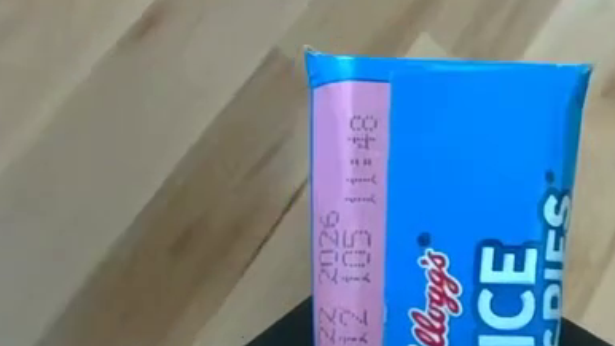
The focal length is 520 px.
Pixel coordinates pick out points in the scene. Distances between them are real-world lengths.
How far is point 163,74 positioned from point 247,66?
31 mm

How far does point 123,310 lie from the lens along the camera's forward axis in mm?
191

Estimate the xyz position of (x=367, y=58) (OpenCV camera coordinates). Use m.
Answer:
(0.008, -0.015, 0.068)

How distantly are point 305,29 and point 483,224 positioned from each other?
16.9 cm

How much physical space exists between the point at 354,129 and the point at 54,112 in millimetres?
160

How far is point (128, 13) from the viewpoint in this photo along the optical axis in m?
0.205

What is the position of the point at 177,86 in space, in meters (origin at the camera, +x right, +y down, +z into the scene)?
(-0.048, -0.032, 0.205)

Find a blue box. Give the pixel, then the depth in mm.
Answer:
[451, 297], 62 mm

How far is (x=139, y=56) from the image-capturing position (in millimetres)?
203

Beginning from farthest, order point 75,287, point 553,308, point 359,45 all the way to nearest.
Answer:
1. point 359,45
2. point 75,287
3. point 553,308

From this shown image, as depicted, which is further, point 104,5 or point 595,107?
point 595,107

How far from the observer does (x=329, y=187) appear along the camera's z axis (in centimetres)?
6.7

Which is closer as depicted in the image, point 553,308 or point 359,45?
point 553,308

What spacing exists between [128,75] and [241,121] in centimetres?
4.3

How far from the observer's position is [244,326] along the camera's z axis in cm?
19.7

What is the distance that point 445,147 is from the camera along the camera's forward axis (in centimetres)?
6.3

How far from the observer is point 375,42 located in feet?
0.727

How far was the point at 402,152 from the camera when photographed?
0.211 ft
